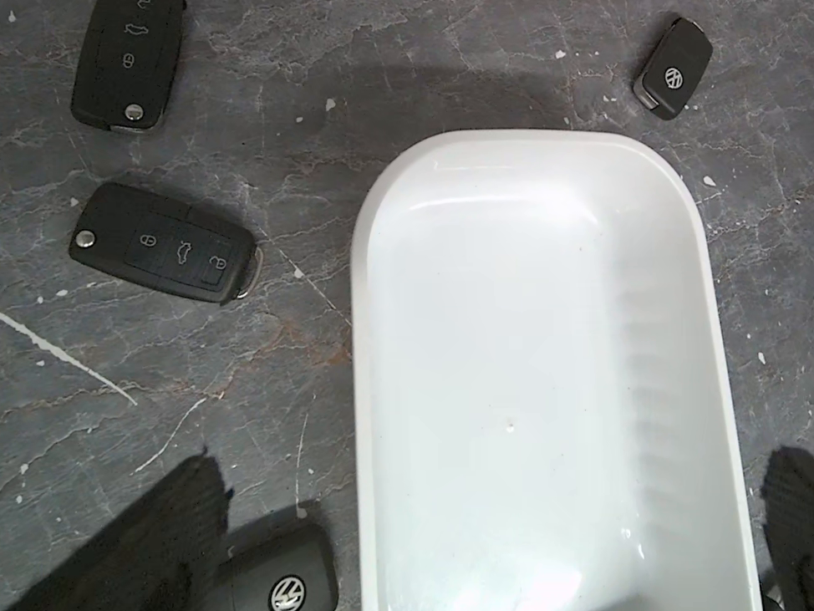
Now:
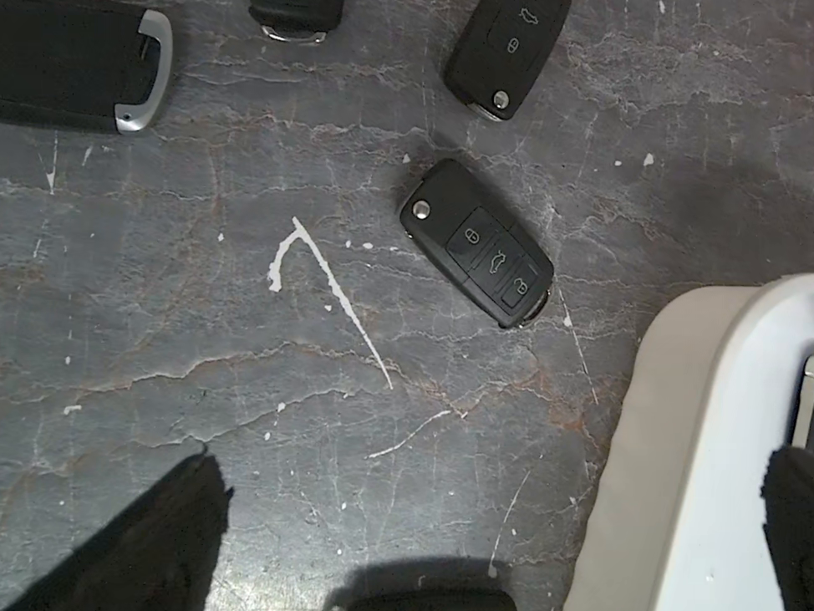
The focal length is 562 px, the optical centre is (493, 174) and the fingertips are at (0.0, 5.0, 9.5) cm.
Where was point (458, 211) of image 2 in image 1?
[126, 225]
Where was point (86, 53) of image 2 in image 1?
out of view
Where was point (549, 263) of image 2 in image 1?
[247, 232]
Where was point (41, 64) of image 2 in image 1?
out of view
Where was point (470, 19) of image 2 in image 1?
[80, 55]
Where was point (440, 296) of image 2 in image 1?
[157, 305]
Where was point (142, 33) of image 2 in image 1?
out of view
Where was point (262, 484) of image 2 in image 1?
[30, 542]
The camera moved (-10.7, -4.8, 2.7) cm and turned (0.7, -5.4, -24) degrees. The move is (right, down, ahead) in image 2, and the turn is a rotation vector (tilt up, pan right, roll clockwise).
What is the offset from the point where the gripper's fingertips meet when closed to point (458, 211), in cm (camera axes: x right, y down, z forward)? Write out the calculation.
Match in image 1: (126, 225)
Lens distortion: small
Corrected for the turn = (126, 225) rotated by (-0.7, 5.4, 24) degrees = (205, 94)
Disparity in x = 205 - 458 = -253 px
Pixels from centre = 205 - 493 = -288 px
Depth = (focal length * move right - pixels from centre * move ahead) / disparity = (562 * (-10.7) - (-288) * 2.7) / (-253) = (-6013.4 - (-777.6)) / (-253) = -5235.8 / (-253) = 20.7 cm
Right of the camera = (x - centre x) * depth / focal length = (458 - 493) * 20.7 / 562 = -1.3 cm
Down from the camera = (y - centre y) * depth / focal length = (211 - 174) * 20.7 / 562 = 1.4 cm
Offset = (right, down, depth) - fingertips = (-1.3, 1.4, 20.7) - (0.0, 5.0, 9.5) = (-1.3, -3.6, 11.2) cm
Between the fingers? no
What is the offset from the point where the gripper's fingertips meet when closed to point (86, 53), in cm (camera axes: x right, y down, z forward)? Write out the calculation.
Match in image 1: out of view, so can't triangulate
Depth by eye ~ 17.6 cm
Right of the camera ~ -12.8 cm
Down from the camera ~ -3.5 cm
Offset = (right, down, depth) - fingertips = (-12.8, -3.5, 17.6) - (0.0, 5.0, 9.5) = (-12.8, -8.5, 8.1) cm
Between the fingers? no
